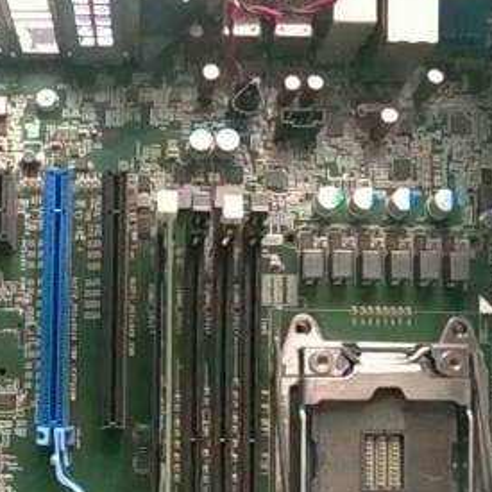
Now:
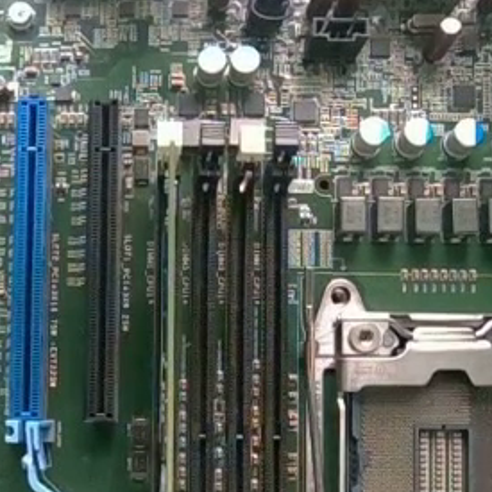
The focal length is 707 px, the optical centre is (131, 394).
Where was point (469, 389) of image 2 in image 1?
[404, 402]
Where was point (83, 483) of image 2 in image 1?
[97, 477]
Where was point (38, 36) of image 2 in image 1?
[61, 117]
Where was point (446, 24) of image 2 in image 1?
[385, 114]
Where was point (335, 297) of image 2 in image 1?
[299, 329]
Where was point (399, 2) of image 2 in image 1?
[351, 92]
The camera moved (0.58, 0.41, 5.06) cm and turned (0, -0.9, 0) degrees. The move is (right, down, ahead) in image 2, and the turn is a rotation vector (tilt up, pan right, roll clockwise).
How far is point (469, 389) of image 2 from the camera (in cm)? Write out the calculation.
In image 1: (404, 402)
Lens distortion: small
Corrected for the turn = (404, 402) rotated by (0, 0.9, 0) degrees = (417, 402)
Disparity in x = 417 - 469 = -52 px
Pixels from centre = 417 - 131 = 286 px
Depth = (focal length * move right - pixels from centre * move ahead) / disparity = (707 * 0.58 - 286 * 5.06) / (-52) = (410.06 - 1447.16) / (-52) = -1037.1 / (-52) = 19.9 cm
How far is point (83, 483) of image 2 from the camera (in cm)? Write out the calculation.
In image 1: (97, 477)
Lens distortion: small
Corrected for the turn = (97, 477) rotated by (0, 0.9, 0) degrees = (108, 477)
Disparity in x = 108 - 83 = 25 px
Pixels from centre = 108 - 131 = -23 px
Depth = (focal length * move right - pixels from centre * move ahead) / disparity = (707 * 0.58 - (-23) * 5.06) / 25 = (410.06 - (-116.38)) / 25 = 526.44 / 25 = 21.1 cm
